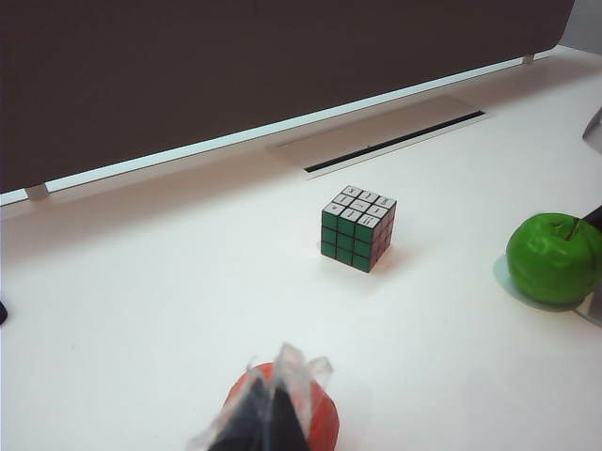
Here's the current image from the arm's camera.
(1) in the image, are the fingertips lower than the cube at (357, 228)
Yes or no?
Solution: Yes.
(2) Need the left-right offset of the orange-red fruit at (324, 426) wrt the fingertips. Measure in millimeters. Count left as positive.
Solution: -18
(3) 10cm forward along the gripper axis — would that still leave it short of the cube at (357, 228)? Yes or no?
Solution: Yes.
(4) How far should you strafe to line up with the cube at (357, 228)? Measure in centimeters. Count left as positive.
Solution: -5.3
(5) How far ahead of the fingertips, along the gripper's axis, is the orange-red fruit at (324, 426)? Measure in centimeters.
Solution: 9.8
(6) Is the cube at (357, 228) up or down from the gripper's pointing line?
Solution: down
